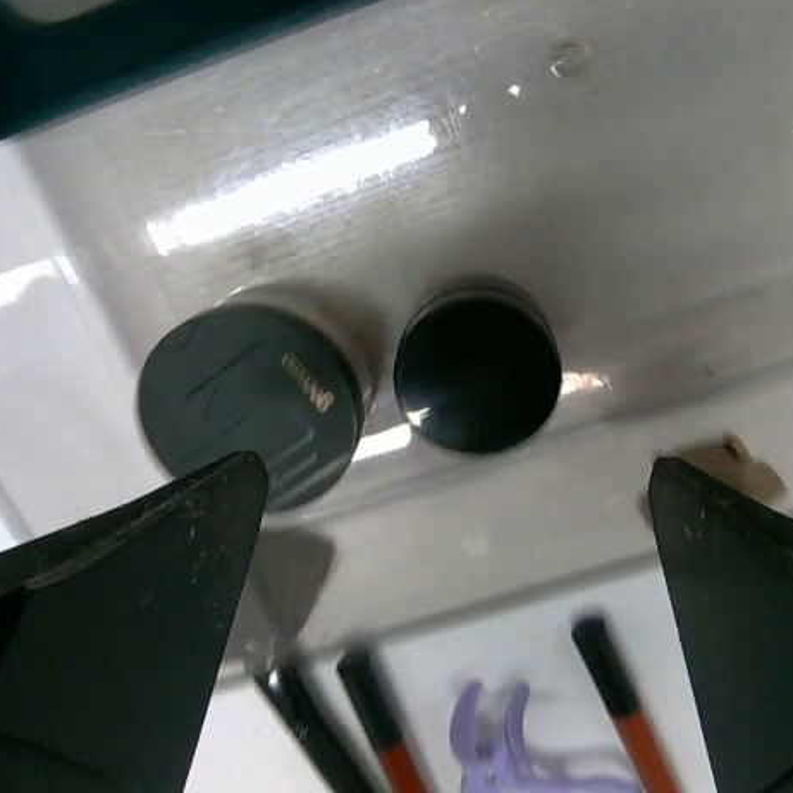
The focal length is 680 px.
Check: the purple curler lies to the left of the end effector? No.
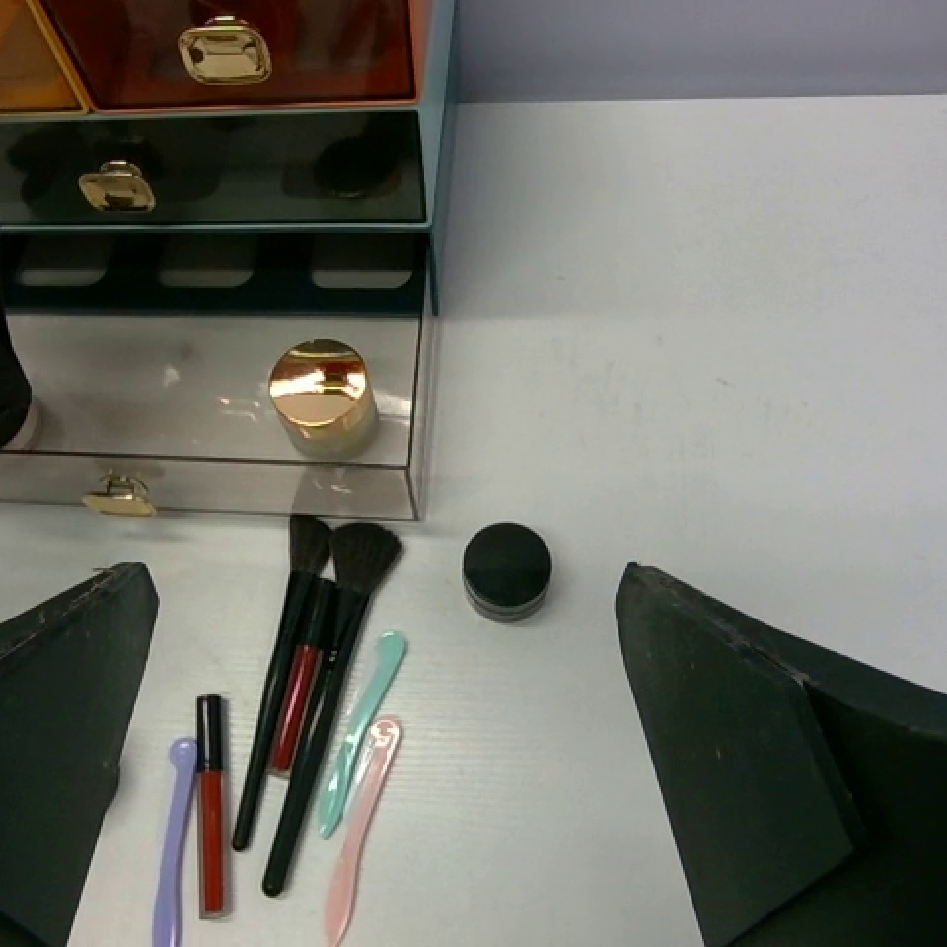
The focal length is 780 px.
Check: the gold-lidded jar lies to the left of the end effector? Yes.
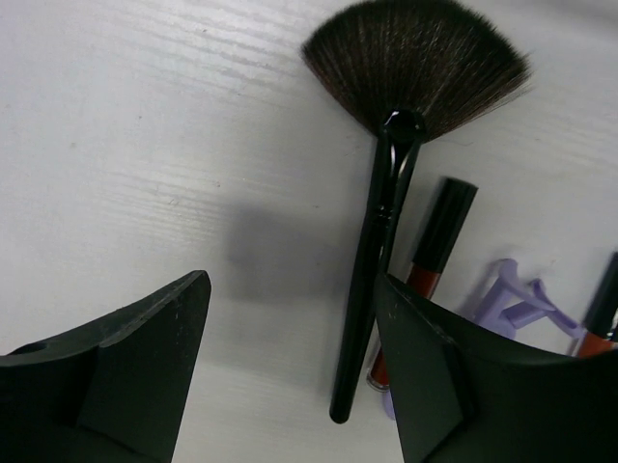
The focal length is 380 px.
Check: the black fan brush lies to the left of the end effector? No.
